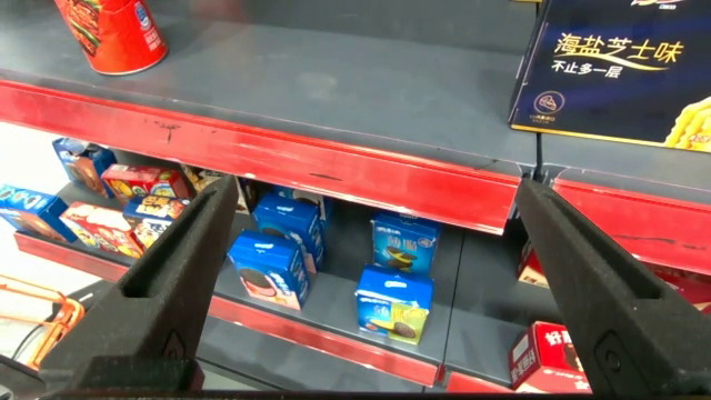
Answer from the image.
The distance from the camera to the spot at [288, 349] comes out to 0.726 m.
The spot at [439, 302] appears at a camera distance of 0.596 m.
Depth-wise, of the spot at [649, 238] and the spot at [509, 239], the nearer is the spot at [649, 238].
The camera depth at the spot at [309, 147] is 0.258 m.
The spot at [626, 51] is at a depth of 0.192 m.
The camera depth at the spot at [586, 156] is 0.220 m.
